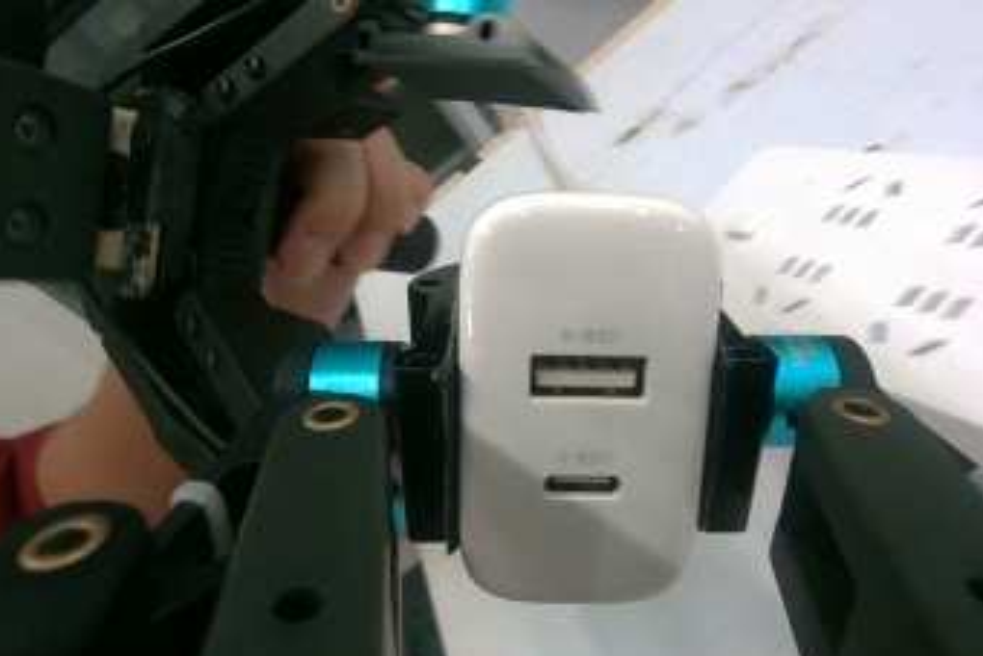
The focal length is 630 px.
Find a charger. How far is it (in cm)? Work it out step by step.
Location: (585, 394)
Opposite edges: (588, 195), (588, 599)
Apparent size = 599 - 195 = 404 px
Actual size: about 6.0 cm
Depth = focal length * actual size / apparent size = 630 * 6.0 / 404 = 9.4 cm
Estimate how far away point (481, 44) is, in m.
0.12
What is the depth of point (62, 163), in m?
0.14
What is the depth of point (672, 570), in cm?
9.4
